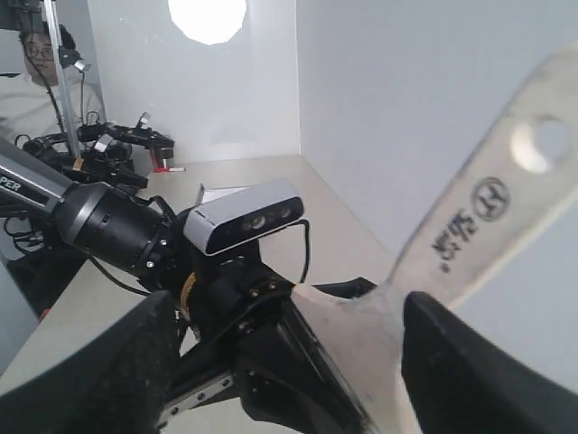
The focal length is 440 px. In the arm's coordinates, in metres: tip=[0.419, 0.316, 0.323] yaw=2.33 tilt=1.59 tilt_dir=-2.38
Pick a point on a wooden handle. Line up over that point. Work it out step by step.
Wooden handle: at (456, 231)
Where the gripper would land: below the image
Gap right in the image ≈ 0.051 m
Gap up in the image ≈ 0.015 m
Image right, in the arm's axes = (cos(yaw), sin(yaw)) = (cos(2.33), sin(2.33)) = (-0.688, 0.725)
Image up, in the arm's axes = (-sin(yaw), cos(yaw)) = (-0.725, -0.688)
Move = gap right · image right + gap up · image up = 0.051 · (-0.688, 0.725) + 0.015 · (-0.725, -0.688) = (-0.046, 0.027) m
Target = tip + move = (0.419, 0.316) + (-0.046, 0.027) = (0.373, 0.343) m
Length of the move = √((-0.046)² + 0.027²) = 0.053 m
Lined up already (within 0.02 m)? 0.053 ≥ 0.02, so no
